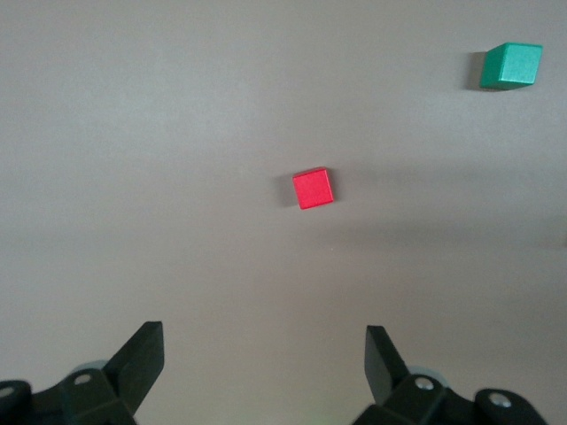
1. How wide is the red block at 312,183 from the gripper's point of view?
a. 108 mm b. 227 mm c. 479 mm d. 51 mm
d
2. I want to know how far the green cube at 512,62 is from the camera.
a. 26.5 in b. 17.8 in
b
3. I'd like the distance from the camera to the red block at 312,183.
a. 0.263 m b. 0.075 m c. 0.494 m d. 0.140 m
c
